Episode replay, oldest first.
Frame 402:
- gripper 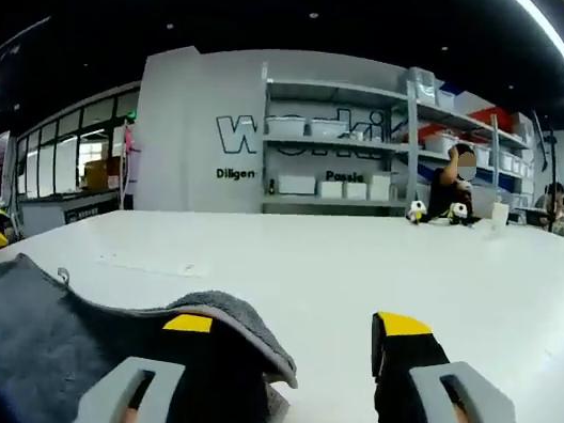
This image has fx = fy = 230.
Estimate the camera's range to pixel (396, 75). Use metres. 2.41
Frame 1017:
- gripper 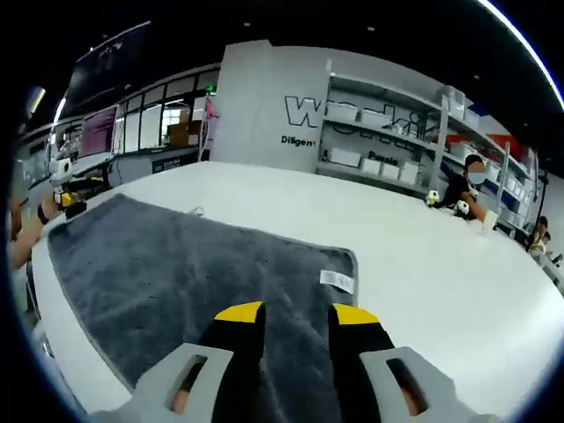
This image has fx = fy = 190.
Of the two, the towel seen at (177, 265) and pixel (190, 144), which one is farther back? pixel (190, 144)
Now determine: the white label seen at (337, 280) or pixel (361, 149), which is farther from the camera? pixel (361, 149)
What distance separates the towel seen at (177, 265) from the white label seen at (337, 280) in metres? 0.23
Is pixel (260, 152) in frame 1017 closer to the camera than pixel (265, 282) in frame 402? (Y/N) N
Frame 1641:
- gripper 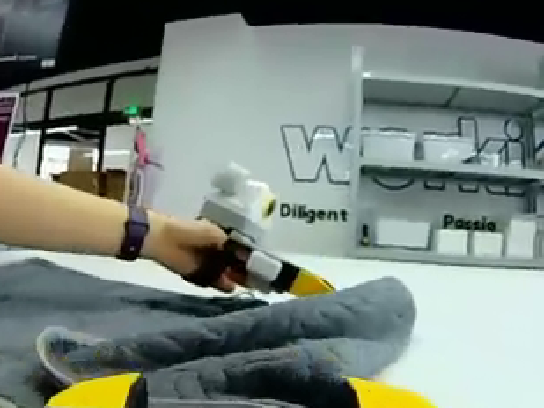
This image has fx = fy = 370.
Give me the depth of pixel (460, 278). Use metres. 0.83
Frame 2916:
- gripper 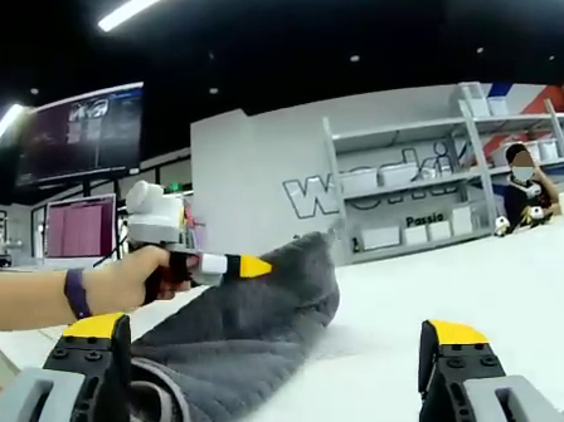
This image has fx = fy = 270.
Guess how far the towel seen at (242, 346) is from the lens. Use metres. 0.26
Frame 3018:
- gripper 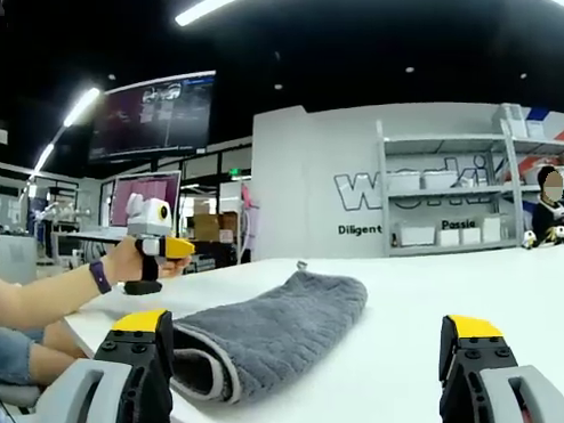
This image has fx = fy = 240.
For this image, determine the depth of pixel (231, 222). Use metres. 3.28
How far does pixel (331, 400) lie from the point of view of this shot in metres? 0.15
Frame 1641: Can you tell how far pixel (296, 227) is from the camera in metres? 2.86
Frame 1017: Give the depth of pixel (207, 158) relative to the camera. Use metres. 2.60
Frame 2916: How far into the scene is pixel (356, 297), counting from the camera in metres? 0.59
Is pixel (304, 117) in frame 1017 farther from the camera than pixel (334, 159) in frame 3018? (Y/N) N
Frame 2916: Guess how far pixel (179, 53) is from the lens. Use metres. 2.20
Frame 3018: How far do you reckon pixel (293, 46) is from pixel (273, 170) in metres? 1.54
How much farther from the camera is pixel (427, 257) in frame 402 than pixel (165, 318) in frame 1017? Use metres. 0.30
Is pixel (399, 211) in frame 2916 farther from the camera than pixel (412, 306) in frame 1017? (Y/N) Y
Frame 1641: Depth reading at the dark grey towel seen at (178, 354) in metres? 0.23
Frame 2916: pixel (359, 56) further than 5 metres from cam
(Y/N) N
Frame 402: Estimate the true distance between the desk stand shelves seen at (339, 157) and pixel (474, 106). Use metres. 2.75
